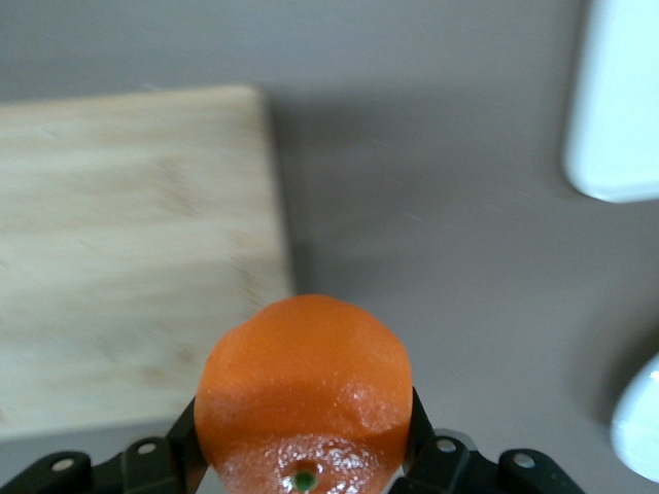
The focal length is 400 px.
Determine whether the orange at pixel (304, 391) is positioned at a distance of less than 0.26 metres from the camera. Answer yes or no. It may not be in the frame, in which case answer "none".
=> Yes
